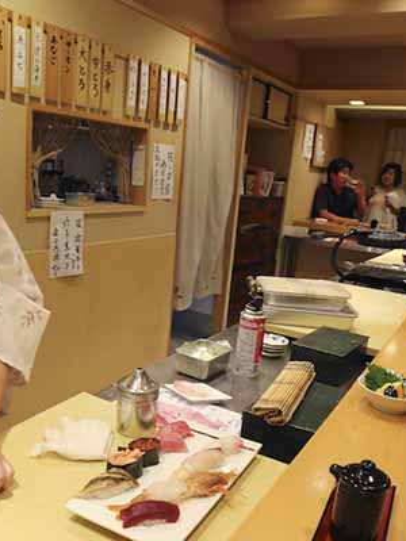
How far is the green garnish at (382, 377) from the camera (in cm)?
116.7
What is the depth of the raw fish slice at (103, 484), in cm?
82.8
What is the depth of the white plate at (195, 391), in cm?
130.1
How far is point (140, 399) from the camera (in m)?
1.03
